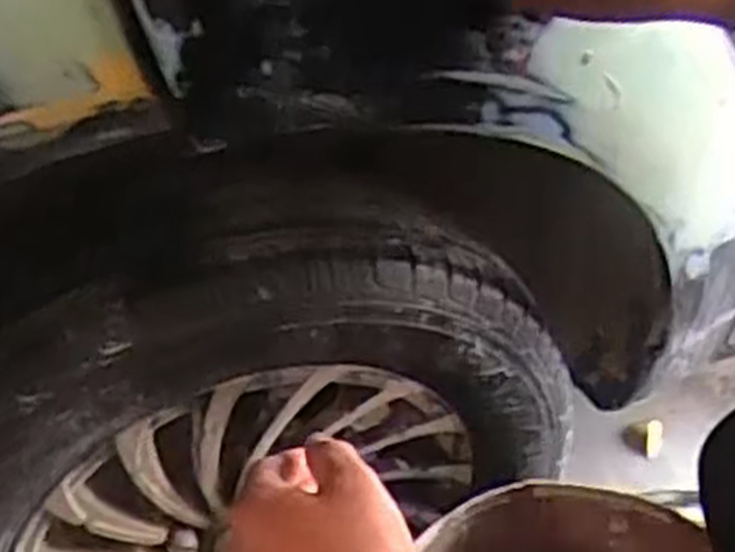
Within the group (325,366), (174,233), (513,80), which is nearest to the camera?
(513,80)

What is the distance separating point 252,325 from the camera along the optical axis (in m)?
0.56

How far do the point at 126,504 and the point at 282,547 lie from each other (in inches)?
8.09

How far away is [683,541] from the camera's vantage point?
683 millimetres

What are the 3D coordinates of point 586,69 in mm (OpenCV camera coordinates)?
(102, -96, 489)

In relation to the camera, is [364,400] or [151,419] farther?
[364,400]

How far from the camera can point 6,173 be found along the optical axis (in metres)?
0.43

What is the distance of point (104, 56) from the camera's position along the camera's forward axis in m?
0.41

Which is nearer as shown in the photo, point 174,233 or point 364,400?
point 174,233

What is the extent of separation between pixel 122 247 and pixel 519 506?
1.070 feet

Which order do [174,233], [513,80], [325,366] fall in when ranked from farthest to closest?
[325,366]
[174,233]
[513,80]

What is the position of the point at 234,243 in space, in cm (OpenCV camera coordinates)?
(-7.2, -1.8, 56.2)

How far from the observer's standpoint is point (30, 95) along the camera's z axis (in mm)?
408

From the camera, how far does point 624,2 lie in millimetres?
374

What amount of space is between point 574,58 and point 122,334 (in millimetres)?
266

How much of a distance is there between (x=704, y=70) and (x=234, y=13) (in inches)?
10.98

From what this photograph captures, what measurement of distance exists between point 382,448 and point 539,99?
309mm

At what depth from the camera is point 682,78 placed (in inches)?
21.81

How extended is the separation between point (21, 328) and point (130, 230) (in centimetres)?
7.7

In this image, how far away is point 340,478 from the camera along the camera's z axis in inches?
20.54

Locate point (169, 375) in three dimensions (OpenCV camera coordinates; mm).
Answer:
(-107, 54, 560)

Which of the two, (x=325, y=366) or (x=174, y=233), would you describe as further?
(x=325, y=366)

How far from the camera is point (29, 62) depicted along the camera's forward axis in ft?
1.32
